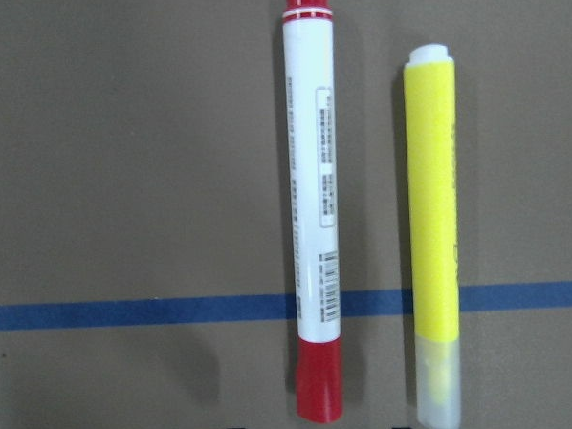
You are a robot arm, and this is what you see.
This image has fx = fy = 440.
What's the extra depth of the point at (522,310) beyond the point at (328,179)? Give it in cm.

With the point at (328,179) set to zero depth, the point at (522,310) sits at 2.1 centimetres.

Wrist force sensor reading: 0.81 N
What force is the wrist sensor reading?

0.81 N

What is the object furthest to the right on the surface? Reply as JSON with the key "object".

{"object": "yellow marker"}

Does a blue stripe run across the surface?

Yes, it does.

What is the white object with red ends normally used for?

It is normally used for writing or drawing.

